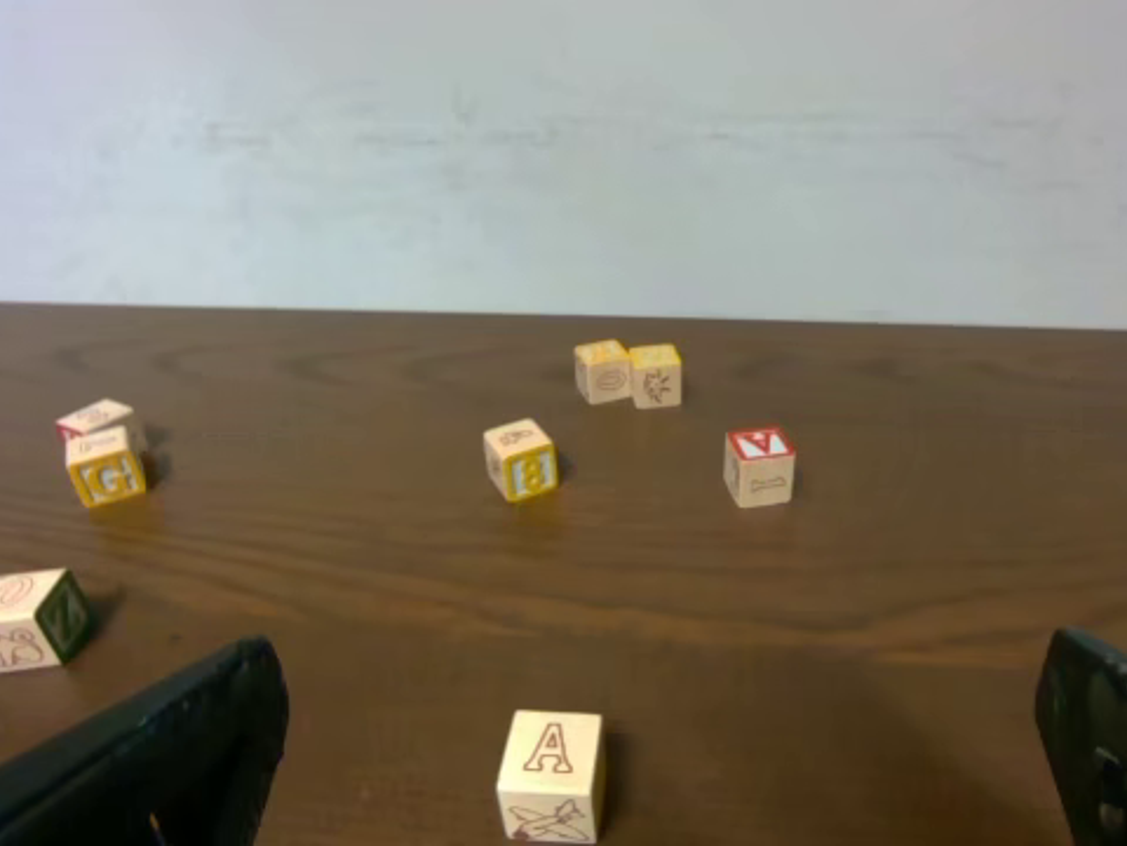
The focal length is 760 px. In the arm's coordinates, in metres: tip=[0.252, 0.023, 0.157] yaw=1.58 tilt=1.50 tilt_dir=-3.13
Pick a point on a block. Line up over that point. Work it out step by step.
Block: pixel (552, 776)
Where the gripper would land: below the image
Gap right in the image ≈ -0.035 m
Gap up in the image ≈ 0.086 m
Image right, in the arm's axes = (cos(yaw), sin(yaw)) = (cos(1.58), sin(1.58)) = (-0.009, 1.000)
Image up, in the arm's axes = (-sin(yaw), cos(yaw)) = (-1.000, -0.009)
Move = gap right × image right + gap up × image up = -0.035 × (-0.009, 1.000) + 0.086 × (-1.000, -0.009) = (-0.086, -0.036) m
Goal = tip + move = (0.252, 0.023) + (-0.086, -0.036) = (0.166, -0.013) m
Length of the move = √((-0.086)² + (-0.036)²) = 0.093 m
Lined up before the move (within 0.02 m)? 0.093 ≥ 0.02, so no
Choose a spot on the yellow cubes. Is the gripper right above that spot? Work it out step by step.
Yellow cubes: pixel (618, 377)
Where the gripper would land: below the image
Gap right in the image ≈ -0.026 m
Gap up in the image ≈ 0.372 m
Image right, in the arm's axes = (cos(yaw), sin(yaw)) = (cos(1.58), sin(1.58)) = (-0.009, 1.000)
Image up, in the arm's axes = (-sin(yaw), cos(yaw)) = (-1.000, -0.009)
Move = gap right × image right + gap up × image up = -0.026 × (-0.009, 1.000) + 0.372 × (-1.000, -0.009) = (-0.372, -0.029) m
Goal = tip + move = (0.252, 0.023) + (-0.372, -0.029) = (-0.120, -0.006) m
Length of the move = √((-0.372)² + (-0.029)²) = 0.373 m
Lined up (within 0.02 m)? 0.373 ≥ 0.02, so no
